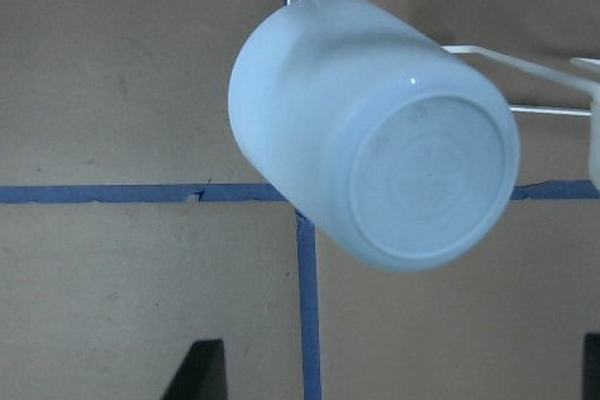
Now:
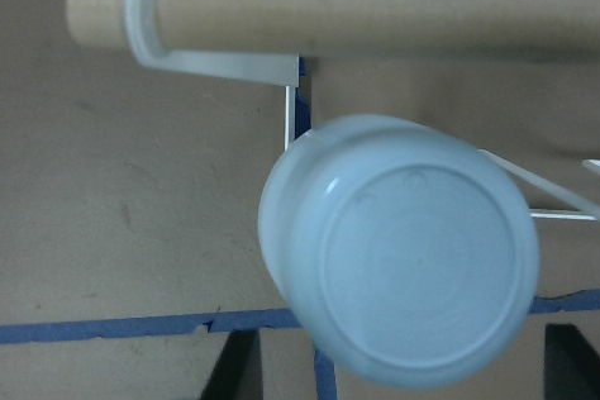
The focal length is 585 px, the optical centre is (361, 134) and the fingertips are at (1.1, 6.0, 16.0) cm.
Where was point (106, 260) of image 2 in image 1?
[104, 129]
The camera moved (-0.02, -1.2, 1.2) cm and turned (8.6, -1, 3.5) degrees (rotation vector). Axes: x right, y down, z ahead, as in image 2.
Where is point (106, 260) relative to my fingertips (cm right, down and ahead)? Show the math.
Same point in image 1: (104, 129)
Lens distortion: small
Corrected for the turn = (104, 129) rotated by (-8.6, 1, -3.5) degrees = (116, 233)
Disparity in y = 233 - 260 = -27 px
Pixels from centre = 233 - 134 = 99 px
Depth = (focal length * move down - pixels from centre * move ahead) / disparity = (585 * (-1.2) - 99 * 1.2) / (-27) = (-702 - 118.8) / (-27) = -820.8 / (-27) = 30.4 cm
Right of the camera = (x - centre x) * depth / focal length = (106 - 361) * 30.4 / 585 = -13.3 cm
Down from the camera = (y - centre y) * depth / focal length = (260 - 134) * 30.4 / 585 = 6.5 cm
From the fingertips = (right, down, depth) - fingertips = (-13.3, 6.5, 30.4) - (1.1, 6.0, 16.0) = (-14.4, 0.5, 14.4) cm
Is that point where the fingertips would close? no
